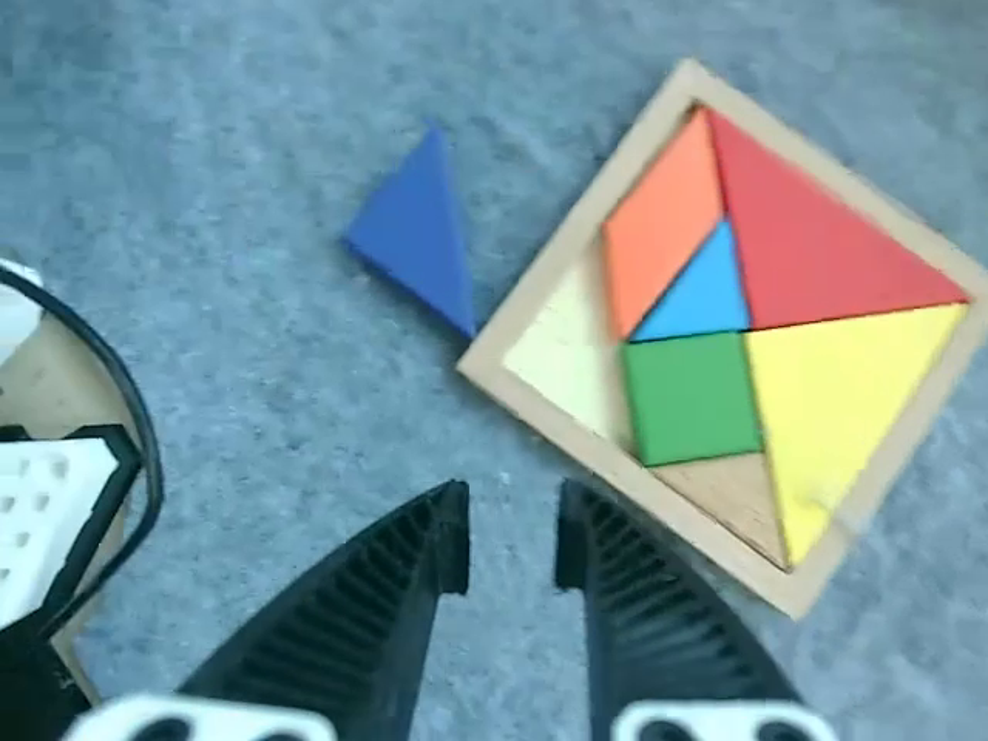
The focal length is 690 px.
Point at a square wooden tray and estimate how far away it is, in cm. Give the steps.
Position in the image: (584, 224)
Endpoints: (571, 212), (906, 457)
Span in pixels = √((906 - 571)² + (457 - 212)²) = 415 px
Actual span ≈ 12.0 cm
Depth = focal length · actual span / span in pixels = 690 · 12.0 / 415 = 20.0 cm
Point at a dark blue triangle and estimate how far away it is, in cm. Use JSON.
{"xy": [416, 241], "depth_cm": 19.9}
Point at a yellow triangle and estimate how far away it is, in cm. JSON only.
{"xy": [840, 402], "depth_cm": 20.1}
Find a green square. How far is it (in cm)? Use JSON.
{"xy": [690, 399], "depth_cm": 19.9}
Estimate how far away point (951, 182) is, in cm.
21.7
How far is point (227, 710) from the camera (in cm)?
7.4
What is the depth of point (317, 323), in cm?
20.4
